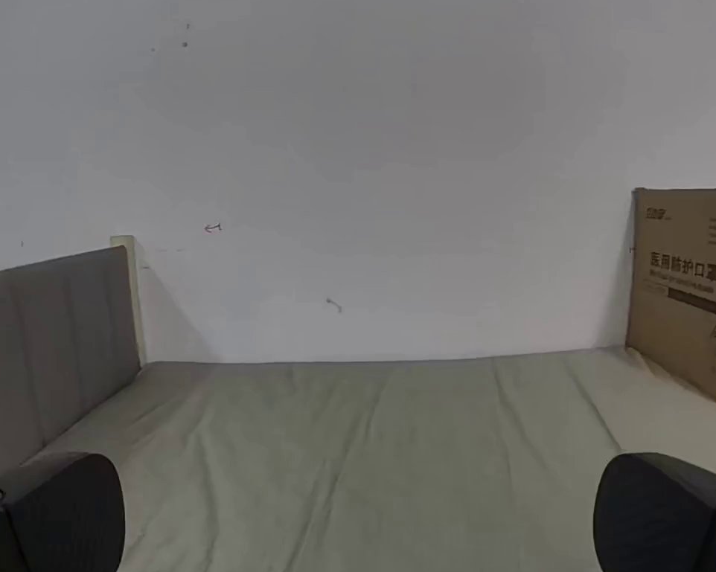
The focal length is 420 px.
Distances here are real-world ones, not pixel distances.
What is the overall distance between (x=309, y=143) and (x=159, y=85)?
48.0cm

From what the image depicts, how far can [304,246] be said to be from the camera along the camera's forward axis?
112.1cm

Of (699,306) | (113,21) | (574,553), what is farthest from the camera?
(113,21)

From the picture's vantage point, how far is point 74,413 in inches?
30.54

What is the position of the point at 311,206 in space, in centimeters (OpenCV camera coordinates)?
(-12.3, -21.0, 110.1)

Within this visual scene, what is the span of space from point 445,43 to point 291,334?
36.00 inches

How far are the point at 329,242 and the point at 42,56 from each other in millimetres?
1153

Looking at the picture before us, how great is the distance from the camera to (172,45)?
1.008 meters

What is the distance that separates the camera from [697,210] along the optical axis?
829 millimetres

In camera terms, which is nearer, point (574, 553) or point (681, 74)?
point (574, 553)

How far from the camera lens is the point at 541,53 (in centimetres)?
101.4

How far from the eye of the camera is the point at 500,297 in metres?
1.150

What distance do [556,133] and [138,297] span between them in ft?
4.239

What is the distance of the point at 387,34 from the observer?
1.010m

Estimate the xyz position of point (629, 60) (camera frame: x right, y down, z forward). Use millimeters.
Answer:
(838, -681, 1003)

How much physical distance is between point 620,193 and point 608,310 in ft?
1.175

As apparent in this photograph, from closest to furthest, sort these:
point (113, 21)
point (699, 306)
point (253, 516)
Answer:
point (253, 516)
point (699, 306)
point (113, 21)

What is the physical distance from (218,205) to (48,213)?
59.9cm

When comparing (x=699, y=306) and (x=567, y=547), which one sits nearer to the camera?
(x=567, y=547)

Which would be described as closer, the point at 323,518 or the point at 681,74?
the point at 323,518

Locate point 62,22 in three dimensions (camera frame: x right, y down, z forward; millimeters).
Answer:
(-972, -844, 977)

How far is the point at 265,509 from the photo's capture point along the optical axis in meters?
0.559

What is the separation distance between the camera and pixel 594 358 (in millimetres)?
1084
